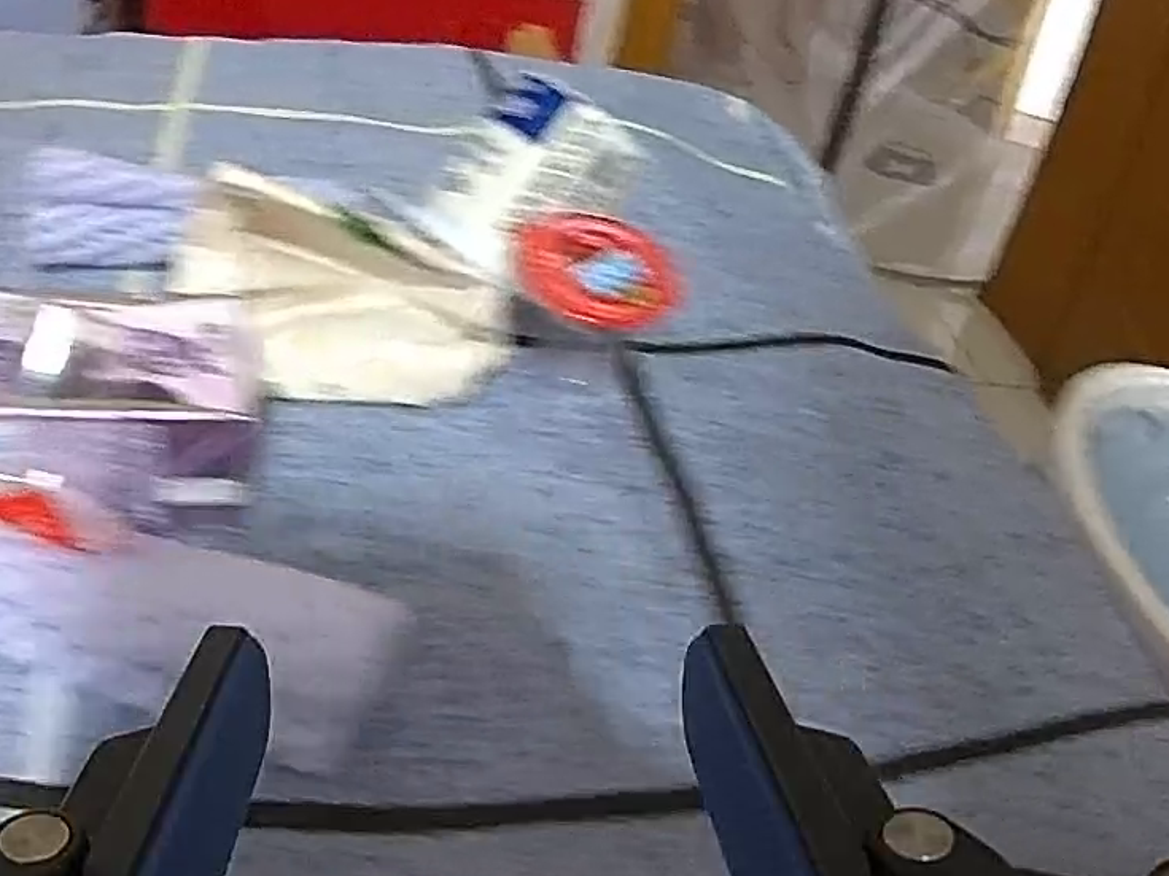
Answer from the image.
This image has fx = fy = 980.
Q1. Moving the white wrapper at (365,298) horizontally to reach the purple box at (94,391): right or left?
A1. left

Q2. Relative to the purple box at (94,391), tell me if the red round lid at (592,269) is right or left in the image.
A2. right

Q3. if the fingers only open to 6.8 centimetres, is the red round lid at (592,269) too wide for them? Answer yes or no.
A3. no

